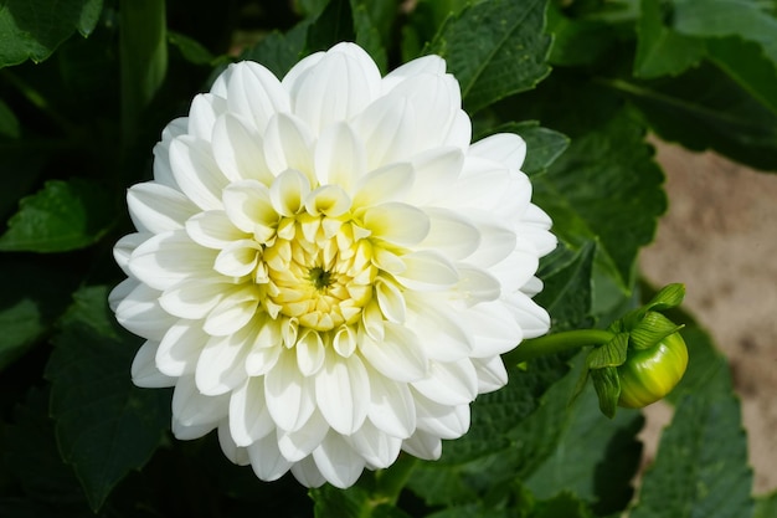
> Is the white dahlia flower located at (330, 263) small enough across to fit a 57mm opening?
No
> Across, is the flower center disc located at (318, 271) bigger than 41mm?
No
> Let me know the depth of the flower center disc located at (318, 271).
About 346mm from the camera.
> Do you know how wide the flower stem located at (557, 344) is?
About 4mm, judging by the image.
